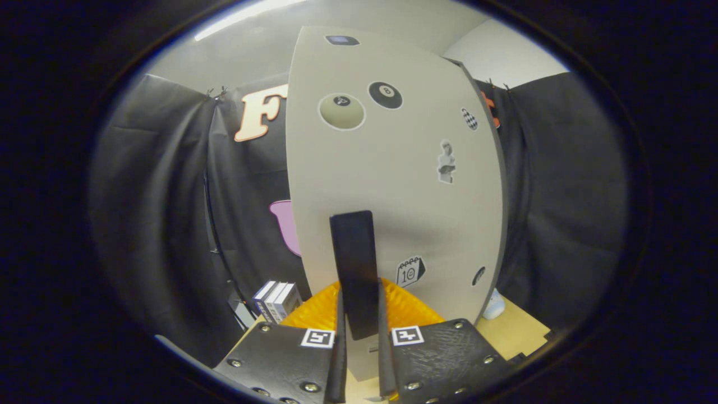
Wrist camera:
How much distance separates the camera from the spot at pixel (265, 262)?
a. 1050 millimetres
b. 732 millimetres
b. 732 millimetres
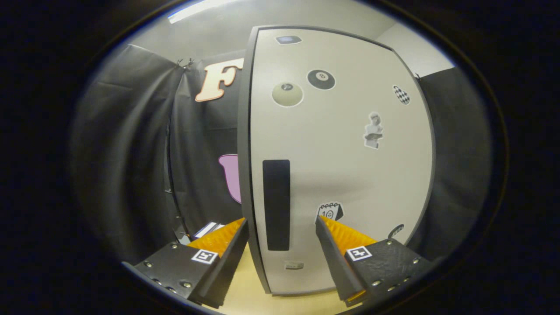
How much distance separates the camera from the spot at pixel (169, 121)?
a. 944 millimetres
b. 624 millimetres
b. 624 millimetres
